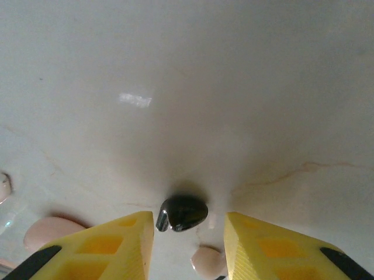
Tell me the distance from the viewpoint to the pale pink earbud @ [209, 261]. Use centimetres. approx. 11.3 cm
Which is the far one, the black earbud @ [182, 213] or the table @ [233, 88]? the black earbud
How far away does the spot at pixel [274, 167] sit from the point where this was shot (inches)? approx. 2.9 in
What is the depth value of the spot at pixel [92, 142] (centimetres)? approx. 9.0 cm
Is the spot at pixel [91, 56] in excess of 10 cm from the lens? no
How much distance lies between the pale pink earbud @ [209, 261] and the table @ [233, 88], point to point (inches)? approx. 3.6 in
